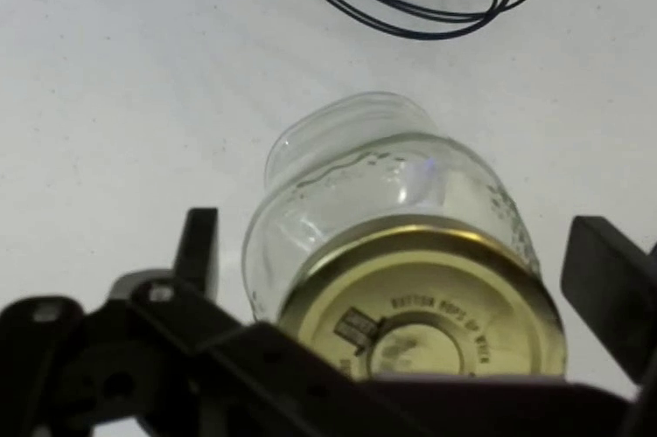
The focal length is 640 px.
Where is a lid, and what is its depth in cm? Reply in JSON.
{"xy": [416, 299], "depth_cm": 14.3}
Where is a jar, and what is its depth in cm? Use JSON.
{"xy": [394, 266], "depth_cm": 14.1}
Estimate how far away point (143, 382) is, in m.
0.11
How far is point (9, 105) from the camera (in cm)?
32.3
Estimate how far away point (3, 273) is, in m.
0.34
